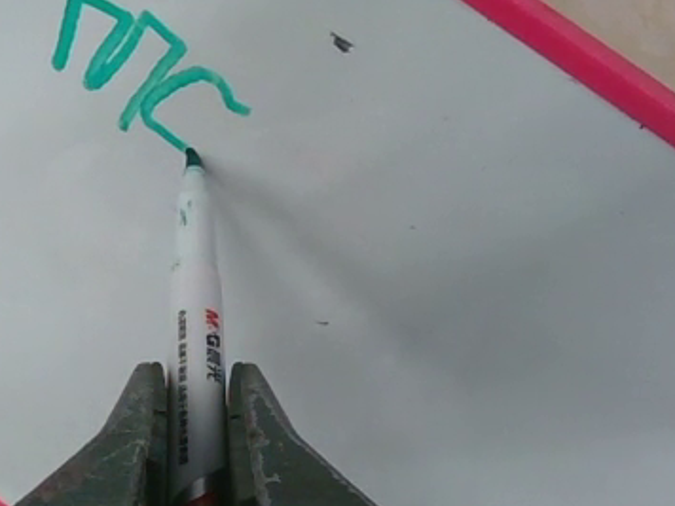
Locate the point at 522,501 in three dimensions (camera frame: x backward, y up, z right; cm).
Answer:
(-20.4, -6.0, 4.4)

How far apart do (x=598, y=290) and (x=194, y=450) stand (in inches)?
3.63

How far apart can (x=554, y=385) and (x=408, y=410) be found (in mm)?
37

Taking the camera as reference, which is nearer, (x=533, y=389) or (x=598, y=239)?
(x=598, y=239)

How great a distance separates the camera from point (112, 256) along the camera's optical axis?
207mm

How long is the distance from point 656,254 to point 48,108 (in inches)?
5.20

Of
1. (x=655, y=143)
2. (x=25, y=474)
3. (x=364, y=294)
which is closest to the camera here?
(x=655, y=143)

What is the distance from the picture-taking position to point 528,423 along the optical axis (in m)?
0.189

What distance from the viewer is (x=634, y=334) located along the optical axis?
0.166m

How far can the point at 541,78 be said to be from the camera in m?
0.142

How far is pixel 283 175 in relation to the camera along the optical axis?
17.3 cm

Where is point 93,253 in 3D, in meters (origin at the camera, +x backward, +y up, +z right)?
(-0.209, 0.000, -0.064)

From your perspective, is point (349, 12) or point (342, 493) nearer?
point (342, 493)

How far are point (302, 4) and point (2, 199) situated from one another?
0.107 m

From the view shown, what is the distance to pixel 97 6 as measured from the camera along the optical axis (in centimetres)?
16.4

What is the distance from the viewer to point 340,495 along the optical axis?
0.085 metres

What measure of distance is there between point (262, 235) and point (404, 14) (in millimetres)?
62

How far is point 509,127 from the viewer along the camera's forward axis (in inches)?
5.87

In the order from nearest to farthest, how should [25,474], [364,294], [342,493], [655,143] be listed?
[342,493], [655,143], [364,294], [25,474]

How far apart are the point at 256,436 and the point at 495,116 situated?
0.077 m

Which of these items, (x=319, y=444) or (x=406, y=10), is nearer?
(x=406, y=10)

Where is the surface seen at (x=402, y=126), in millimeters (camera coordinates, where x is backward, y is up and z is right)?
(-156, 24, 11)

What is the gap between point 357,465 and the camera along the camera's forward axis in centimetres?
22.0
